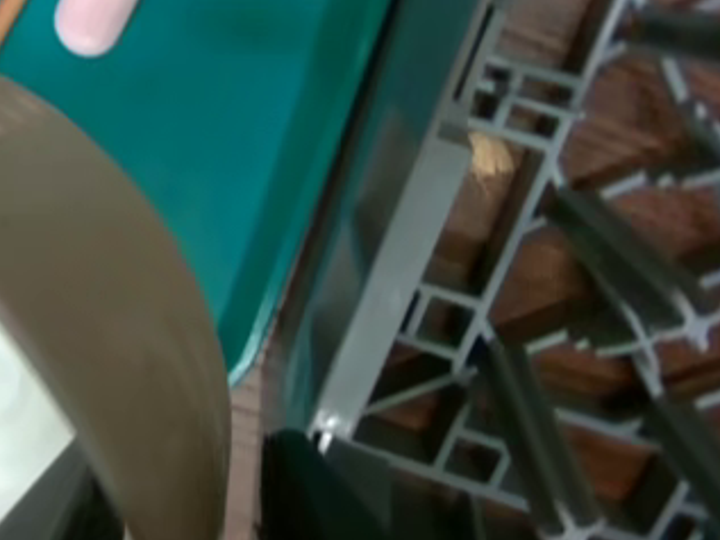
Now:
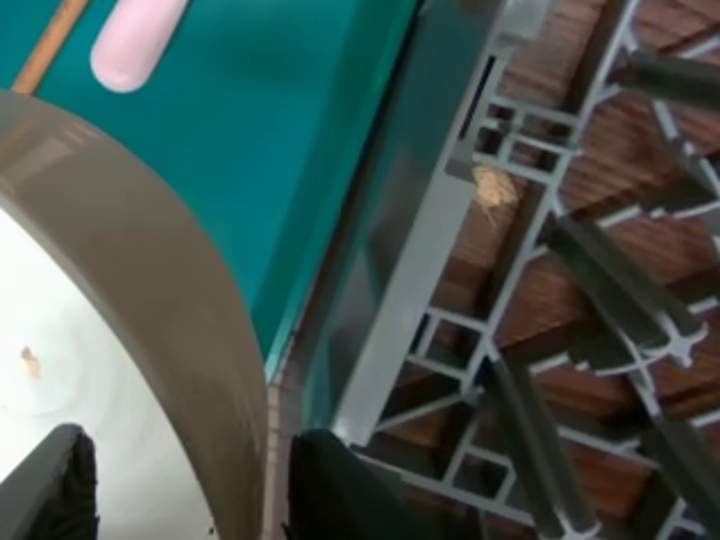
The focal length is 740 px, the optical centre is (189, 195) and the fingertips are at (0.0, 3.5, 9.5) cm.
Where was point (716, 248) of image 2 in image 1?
out of view
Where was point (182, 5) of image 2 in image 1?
out of view
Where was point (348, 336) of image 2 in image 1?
[331, 319]
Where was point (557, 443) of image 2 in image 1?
[555, 427]
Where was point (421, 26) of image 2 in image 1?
out of view
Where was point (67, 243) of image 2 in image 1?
out of view
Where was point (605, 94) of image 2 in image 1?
[610, 52]
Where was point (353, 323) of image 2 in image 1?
[336, 304]
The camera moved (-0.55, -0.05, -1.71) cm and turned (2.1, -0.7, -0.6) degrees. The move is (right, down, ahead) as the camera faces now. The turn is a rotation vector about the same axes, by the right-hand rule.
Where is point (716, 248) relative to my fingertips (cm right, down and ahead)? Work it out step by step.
Match in image 1: out of view, so can't triangulate
Estimated depth ≈ 22.1 cm
Right of the camera ≈ 16.0 cm
Down from the camera ≈ 1.6 cm
From the fingertips = (right, down, depth) − fingertips = (16.0, 1.6, 22.1) − (0.0, 3.5, 9.5) = (16.0, -1.9, 12.6) cm
Between the fingers? no
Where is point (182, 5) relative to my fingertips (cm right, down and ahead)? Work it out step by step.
Match in image 1: out of view, so can't triangulate
Estimated depth ≈ 24.3 cm
Right of the camera = (x − centre x) × depth ÷ focal length = (182 − 189) × 24.3 ÷ 740 = -0.2 cm
Down from the camera = (y − centre y) × depth ÷ focal length = (5 − 195) × 24.3 ÷ 740 = -6.2 cm
From the fingertips = (right, down, depth) − fingertips = (-0.2, -6.2, 24.3) − (0.0, 3.5, 9.5) = (-0.2, -9.7, 14.8) cm
Between the fingers? no
